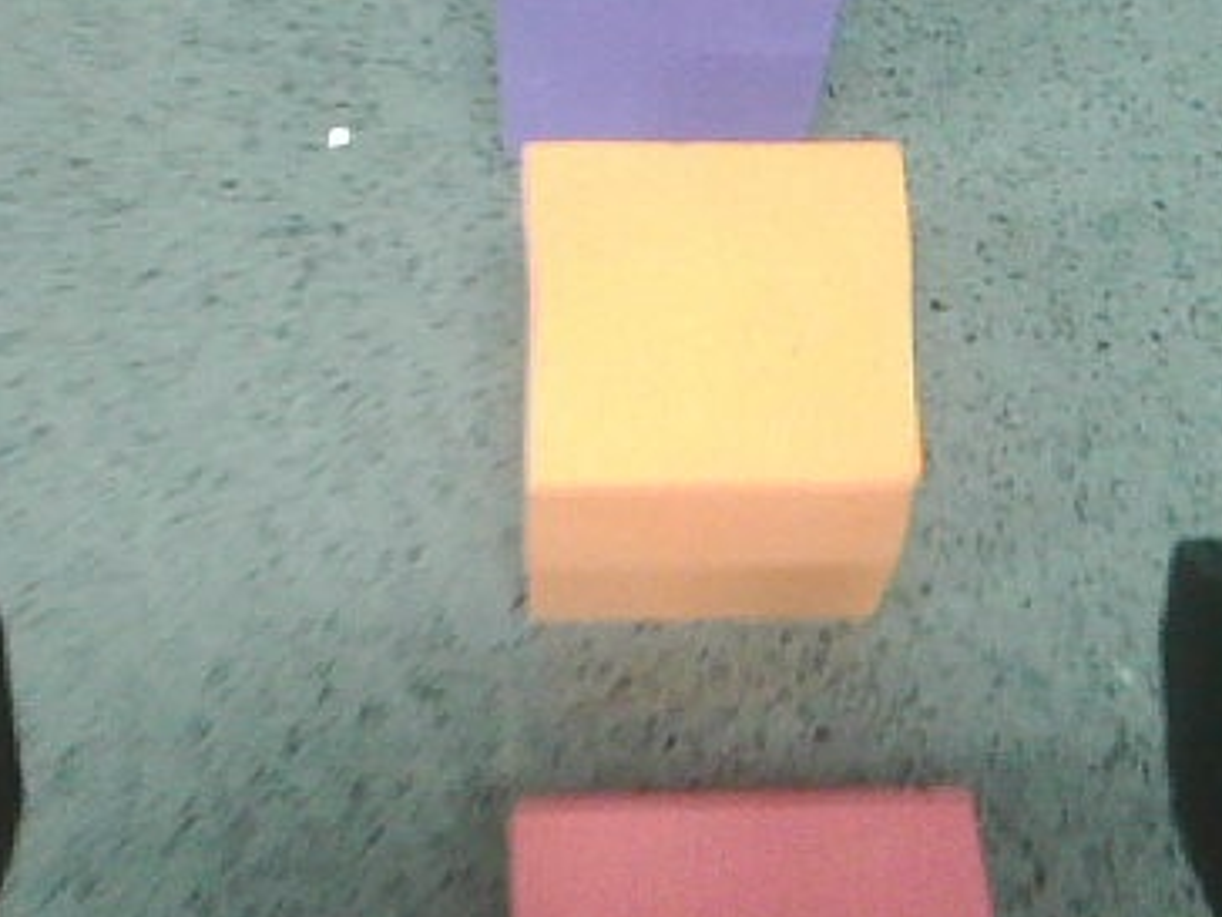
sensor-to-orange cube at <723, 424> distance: 23.5 cm
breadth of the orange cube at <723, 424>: 5.6 cm
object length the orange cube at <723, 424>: 7.8 cm
